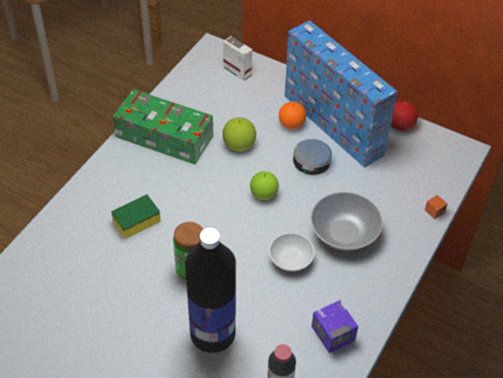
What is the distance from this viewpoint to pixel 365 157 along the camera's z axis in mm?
1915

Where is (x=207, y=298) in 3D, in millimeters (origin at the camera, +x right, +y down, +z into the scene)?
(-75, 187, 1493)

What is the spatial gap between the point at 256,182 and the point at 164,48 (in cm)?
159.6

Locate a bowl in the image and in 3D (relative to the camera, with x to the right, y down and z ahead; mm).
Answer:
(291, 251), at (83, 128, 1787)

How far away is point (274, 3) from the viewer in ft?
7.605

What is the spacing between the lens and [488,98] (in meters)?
2.167

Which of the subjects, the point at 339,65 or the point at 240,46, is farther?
the point at 240,46

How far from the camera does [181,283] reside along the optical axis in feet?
5.700

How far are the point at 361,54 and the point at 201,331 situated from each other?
1001mm

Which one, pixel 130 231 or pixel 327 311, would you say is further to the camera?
pixel 130 231

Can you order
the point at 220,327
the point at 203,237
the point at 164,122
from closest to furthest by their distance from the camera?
the point at 203,237 < the point at 220,327 < the point at 164,122

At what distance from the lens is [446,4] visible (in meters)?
2.039

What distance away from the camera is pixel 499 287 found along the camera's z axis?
8.687 ft

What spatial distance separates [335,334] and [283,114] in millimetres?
576

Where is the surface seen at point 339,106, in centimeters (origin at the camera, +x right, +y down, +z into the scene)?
(19.2, -18.0, 190.4)

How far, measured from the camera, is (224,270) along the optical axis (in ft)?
4.791

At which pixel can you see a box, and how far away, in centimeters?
(334,326), 161.9 centimeters

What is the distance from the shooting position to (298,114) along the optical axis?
77.56 inches

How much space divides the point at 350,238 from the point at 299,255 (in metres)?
0.117
